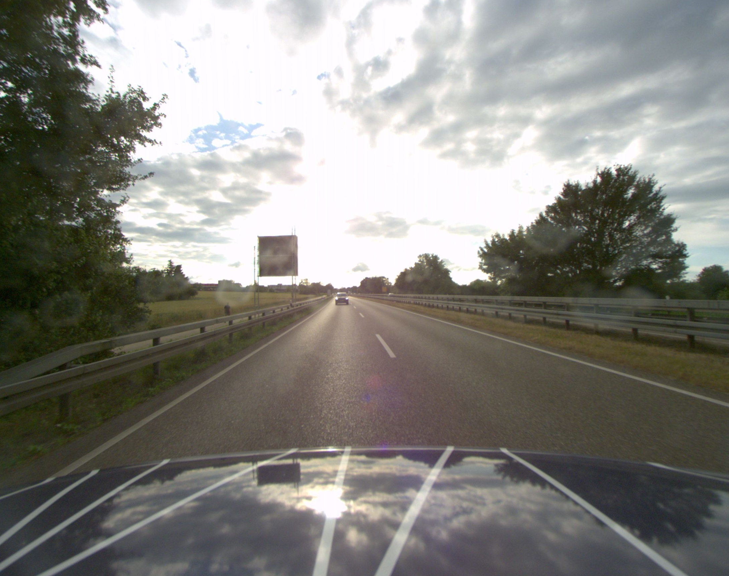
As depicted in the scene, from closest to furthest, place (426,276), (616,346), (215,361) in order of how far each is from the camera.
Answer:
(215,361)
(616,346)
(426,276)

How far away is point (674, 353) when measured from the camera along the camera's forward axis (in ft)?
26.3

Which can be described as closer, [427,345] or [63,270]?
[63,270]

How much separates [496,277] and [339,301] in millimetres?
20629

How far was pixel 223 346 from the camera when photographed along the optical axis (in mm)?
9454

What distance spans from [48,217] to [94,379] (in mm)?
4478

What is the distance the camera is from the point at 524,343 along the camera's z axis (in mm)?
9016

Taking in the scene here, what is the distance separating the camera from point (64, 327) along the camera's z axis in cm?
584

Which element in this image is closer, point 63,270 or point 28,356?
point 28,356

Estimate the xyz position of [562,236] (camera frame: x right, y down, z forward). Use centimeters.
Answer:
(1653, -426, 2666)

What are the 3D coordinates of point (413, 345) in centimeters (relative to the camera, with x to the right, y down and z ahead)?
(141, 174, 912)

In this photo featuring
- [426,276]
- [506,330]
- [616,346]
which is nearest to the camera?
[616,346]

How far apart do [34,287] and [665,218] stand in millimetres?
33359

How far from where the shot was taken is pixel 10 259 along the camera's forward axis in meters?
4.85

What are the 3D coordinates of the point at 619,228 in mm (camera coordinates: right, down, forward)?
(18690, -4333, 23567)

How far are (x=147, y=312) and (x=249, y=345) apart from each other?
3.04 meters

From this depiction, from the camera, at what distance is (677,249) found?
25.0m

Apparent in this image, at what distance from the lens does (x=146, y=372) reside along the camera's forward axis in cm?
510

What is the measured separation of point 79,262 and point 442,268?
67.7m

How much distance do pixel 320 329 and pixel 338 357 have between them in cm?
618

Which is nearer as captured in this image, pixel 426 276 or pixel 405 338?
pixel 405 338

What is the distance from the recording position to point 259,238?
26902mm

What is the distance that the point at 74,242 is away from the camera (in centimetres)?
595
